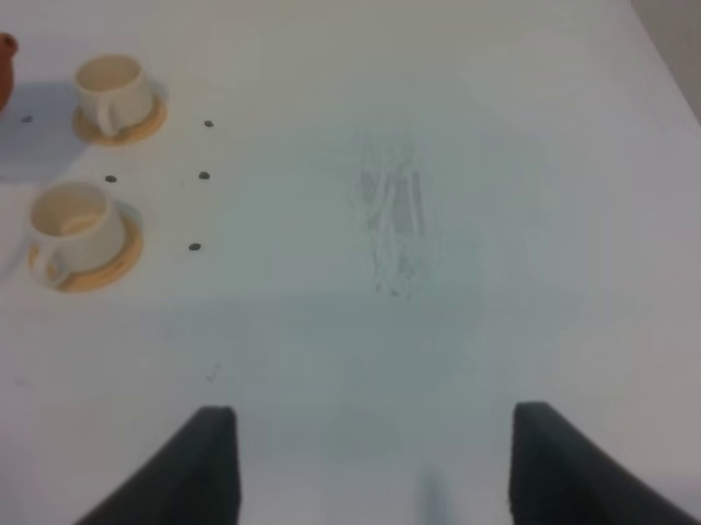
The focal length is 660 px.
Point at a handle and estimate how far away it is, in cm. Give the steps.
Location: (49, 270)
Edge pixels: (38, 249), (57, 286)
Span in pixels = √((57 − 38)² + (286 − 249)²) = 42 px
Real span ≈ 2.7 cm
Distance = focal length × real span ÷ span in pixels = 660 × 2.7 ÷ 42 = 42.4 cm
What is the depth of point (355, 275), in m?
0.445
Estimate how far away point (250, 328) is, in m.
0.418
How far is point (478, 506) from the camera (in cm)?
34.6
